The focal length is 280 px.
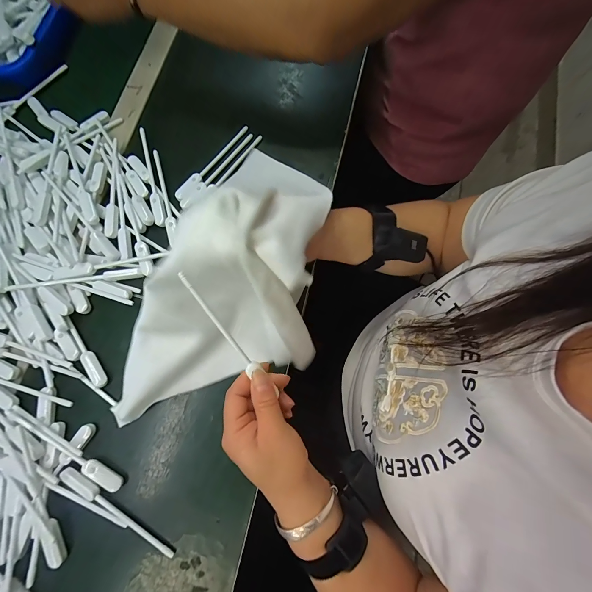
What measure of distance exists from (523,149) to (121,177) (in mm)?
1512

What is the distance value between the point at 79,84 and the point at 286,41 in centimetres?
38.1

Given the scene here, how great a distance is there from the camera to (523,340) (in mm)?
197

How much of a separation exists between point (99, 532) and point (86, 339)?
201 mm

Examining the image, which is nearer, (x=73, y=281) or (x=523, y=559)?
(x=523, y=559)

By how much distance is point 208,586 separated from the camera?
0.920 ft

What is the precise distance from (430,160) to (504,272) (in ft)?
1.411

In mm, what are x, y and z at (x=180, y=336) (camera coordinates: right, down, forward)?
(-124, 43, 303)

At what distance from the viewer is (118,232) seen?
1.167ft

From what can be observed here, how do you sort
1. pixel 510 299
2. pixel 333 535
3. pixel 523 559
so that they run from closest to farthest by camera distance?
pixel 523 559
pixel 510 299
pixel 333 535

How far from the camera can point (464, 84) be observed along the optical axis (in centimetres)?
44.1

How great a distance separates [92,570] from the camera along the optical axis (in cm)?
28.5

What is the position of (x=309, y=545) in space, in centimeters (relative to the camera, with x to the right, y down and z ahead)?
(1.1, 21.3, 24.2)

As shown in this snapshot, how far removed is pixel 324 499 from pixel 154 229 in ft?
1.170

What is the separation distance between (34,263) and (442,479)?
1.574ft

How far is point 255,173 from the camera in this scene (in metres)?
0.348

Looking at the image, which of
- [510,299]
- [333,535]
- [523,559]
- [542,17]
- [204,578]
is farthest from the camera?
[542,17]

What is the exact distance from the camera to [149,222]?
0.363 meters

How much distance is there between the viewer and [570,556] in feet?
0.476

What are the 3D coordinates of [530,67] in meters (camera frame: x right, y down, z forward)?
(0.346, -0.337, 0.417)

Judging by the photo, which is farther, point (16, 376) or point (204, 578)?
point (16, 376)

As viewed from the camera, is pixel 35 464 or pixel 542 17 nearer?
pixel 35 464

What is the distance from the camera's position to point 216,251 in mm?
250
